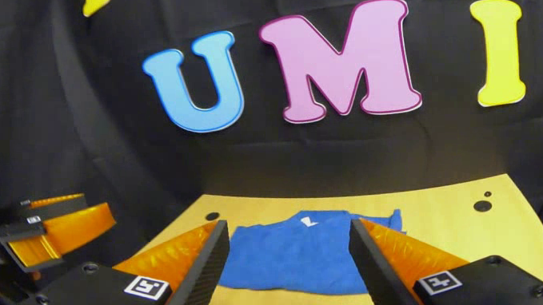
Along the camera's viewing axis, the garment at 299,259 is 0.58 m out.
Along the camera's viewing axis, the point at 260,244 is 0.68 m out.
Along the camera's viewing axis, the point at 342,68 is 0.56 m out.
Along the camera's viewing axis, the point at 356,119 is 0.63 m out.
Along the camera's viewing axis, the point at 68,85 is 0.79 m out.
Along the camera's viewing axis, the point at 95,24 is 0.70 m out.
